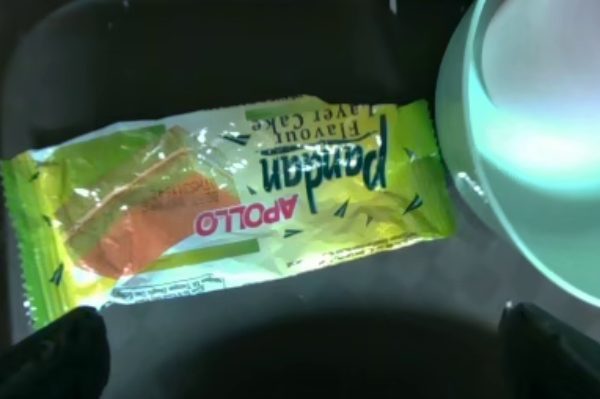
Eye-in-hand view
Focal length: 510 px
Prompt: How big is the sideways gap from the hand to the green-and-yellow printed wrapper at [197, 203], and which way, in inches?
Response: It's 1.2 in to the left.

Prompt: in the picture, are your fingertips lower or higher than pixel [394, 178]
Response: The fingertips are lower in the picture.

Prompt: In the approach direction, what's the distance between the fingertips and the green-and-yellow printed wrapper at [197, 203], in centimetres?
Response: Approx. 5.7 cm.

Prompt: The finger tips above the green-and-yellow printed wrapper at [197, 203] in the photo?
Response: No.

